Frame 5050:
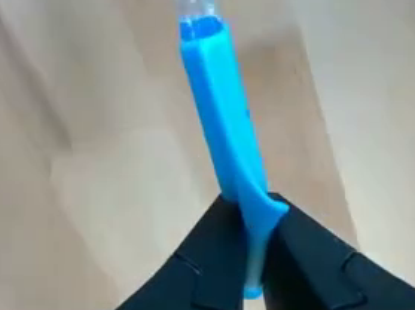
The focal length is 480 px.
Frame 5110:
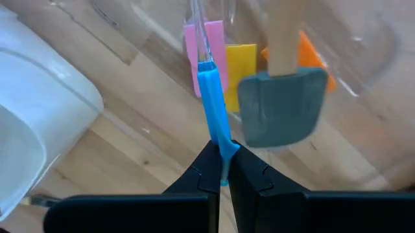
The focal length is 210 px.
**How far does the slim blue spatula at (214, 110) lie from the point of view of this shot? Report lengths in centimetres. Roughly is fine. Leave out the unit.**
9

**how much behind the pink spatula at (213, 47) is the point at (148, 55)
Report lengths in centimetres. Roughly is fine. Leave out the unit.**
3

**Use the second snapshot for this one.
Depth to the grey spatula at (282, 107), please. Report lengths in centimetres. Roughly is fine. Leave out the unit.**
16

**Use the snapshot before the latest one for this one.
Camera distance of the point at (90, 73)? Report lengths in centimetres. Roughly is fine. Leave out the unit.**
14

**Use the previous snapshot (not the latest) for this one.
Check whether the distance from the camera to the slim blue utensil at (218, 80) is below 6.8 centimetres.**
No

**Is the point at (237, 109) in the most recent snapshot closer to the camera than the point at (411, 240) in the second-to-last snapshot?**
No

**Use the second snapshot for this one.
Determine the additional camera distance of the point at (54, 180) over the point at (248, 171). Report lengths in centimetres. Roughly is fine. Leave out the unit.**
20

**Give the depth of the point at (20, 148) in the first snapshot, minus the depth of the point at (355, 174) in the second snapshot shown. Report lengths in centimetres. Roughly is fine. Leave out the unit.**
-6

